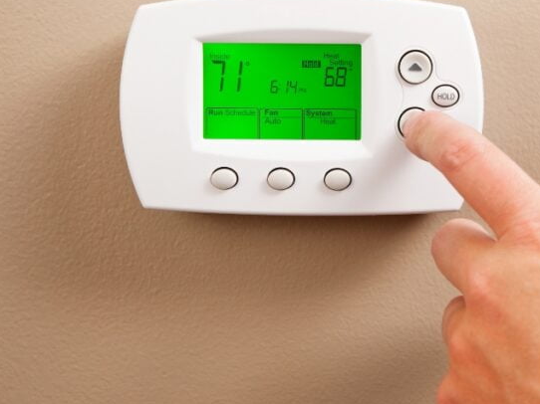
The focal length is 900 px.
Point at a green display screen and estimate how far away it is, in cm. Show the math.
Pixel: (280, 91)
Endpoints: (205, 89), (360, 91)
Size in pixels = √((360 - 205)² + (91 - 89)²) = 155 px
Physical size ≈ 6.4 cm
Distance from the camera = focal length · physical size / size in pixels = 900 · 6.4 / 155 = 37.2 cm
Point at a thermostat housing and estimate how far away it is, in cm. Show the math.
Pixel: (294, 102)
Endpoints: (123, 111), (480, 90)
Size in pixels = √((480 - 123)² + (111 - 90)²) = 358 px
Physical size ≈ 14.8 cm
Distance from the camera = focal length · physical size / size in pixels = 900 · 14.8 / 358 = 37.2 cm
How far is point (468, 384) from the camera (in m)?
0.325
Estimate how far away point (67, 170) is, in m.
0.398
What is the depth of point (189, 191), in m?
0.373
